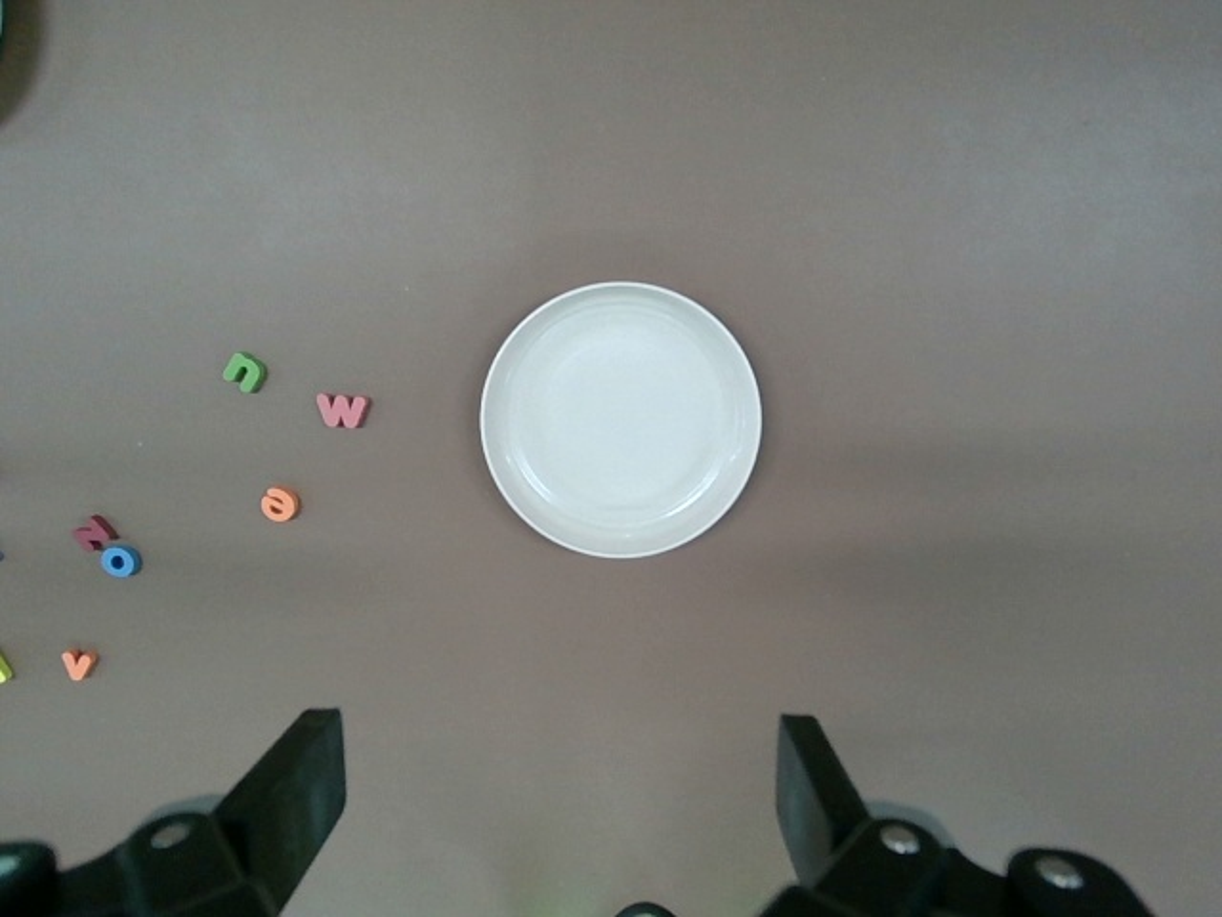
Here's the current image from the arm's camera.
- true width of the plate: 19.8 centimetres.
- depth of the plate: 53.9 centimetres.
